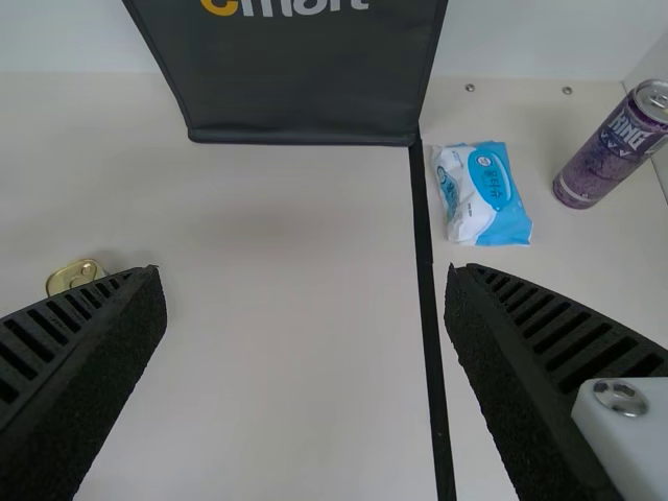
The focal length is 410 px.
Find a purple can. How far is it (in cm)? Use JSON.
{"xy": [611, 151], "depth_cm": 41.3}
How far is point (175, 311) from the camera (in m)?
0.44
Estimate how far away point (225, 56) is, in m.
0.43
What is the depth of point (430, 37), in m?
0.40
